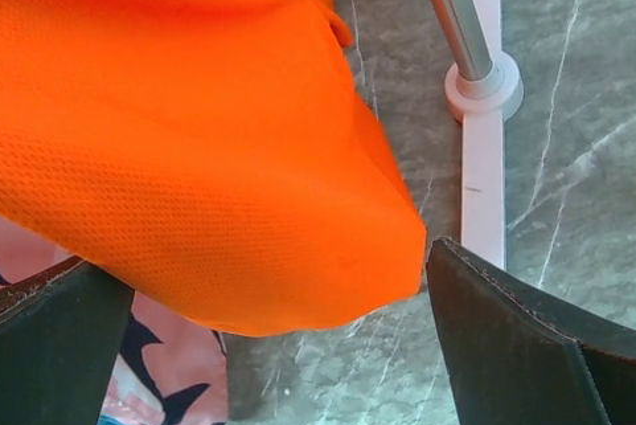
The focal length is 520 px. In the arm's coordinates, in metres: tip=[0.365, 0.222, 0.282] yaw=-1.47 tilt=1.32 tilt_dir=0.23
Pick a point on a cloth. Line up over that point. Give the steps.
Cloth: at (103, 54)
Where the gripper would land: (464, 346)
Offset right in the image ≈ -0.021 m
Offset up in the image ≈ 0.039 m
Image right, in the arm's axes = (cos(yaw), sin(yaw)) = (cos(-1.47), sin(-1.47)) = (0.101, -0.995)
Image up, in the arm's axes = (-sin(yaw), cos(yaw)) = (0.995, 0.101)
Move = offset right × image right + offset up × image up = -0.021 × (0.101, -0.995) + 0.039 × (0.995, 0.101) = (0.037, 0.025) m
New position = tip + move = (0.365, 0.222) + (0.037, 0.025) = (0.402, 0.247) m
Length of the move = √(0.037² + 0.025²) = 0.045 m
Lined up before moving (within 0.02 m)? 0.045 ≥ 0.02, so no
